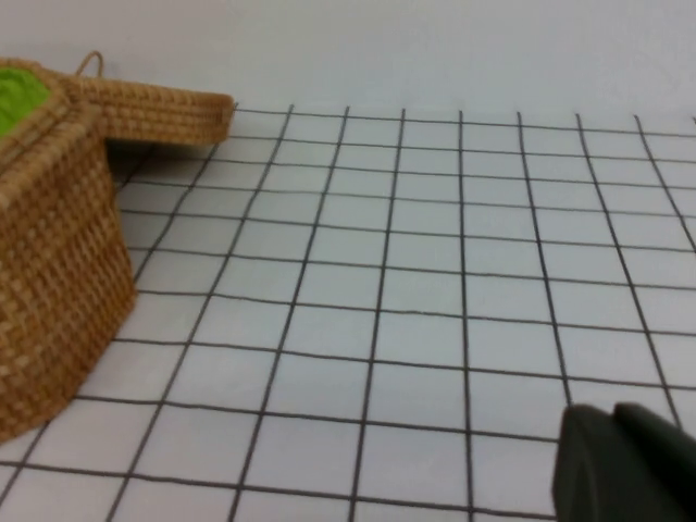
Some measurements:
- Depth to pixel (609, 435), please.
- 102 mm
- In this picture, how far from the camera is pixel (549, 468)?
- 317 mm
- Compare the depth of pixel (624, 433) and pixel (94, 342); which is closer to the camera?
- pixel (624, 433)
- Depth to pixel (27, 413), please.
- 333 mm
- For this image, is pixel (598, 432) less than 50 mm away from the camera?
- no
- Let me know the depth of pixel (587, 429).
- 104 mm
